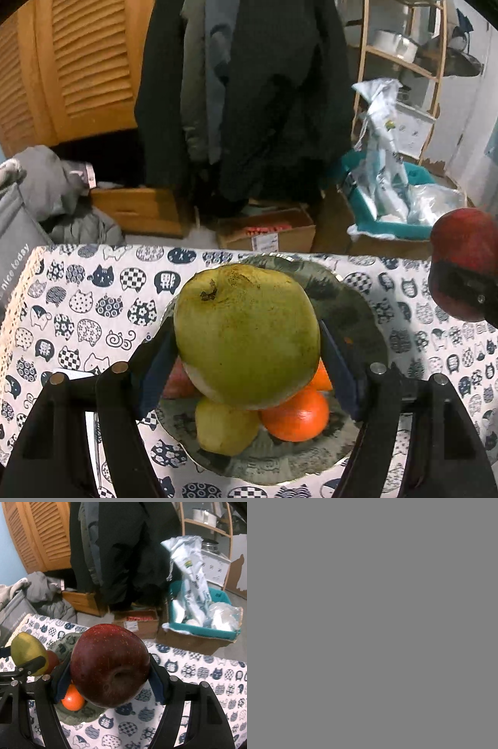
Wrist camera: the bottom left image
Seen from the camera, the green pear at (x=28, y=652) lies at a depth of 4.9 in.
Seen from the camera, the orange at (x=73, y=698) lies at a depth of 7.6 in.
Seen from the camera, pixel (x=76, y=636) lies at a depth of 13.5 in.
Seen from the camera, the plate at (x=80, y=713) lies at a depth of 8.5 in.
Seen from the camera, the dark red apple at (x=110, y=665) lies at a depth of 3.1 in.
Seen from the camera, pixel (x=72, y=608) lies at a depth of 34.8 in.
